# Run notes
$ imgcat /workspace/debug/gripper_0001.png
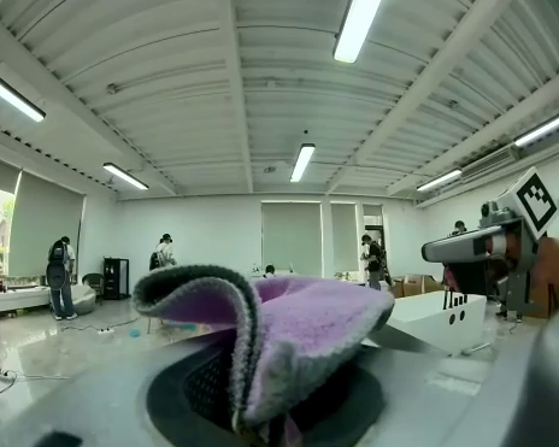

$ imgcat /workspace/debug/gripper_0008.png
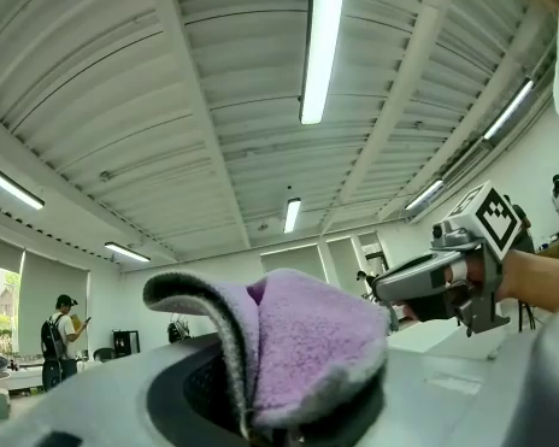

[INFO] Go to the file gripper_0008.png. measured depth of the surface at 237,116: 1.60 meters
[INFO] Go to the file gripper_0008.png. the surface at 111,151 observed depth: 1.36 meters
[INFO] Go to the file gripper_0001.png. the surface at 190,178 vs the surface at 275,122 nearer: the surface at 275,122
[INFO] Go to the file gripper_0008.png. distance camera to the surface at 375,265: 4.72 meters
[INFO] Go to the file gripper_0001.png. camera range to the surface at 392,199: 4.88 meters
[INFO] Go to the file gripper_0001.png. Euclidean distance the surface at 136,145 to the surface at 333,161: 3.50 meters
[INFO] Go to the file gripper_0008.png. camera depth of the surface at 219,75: 1.21 meters
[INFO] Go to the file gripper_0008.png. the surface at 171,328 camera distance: 2.83 meters
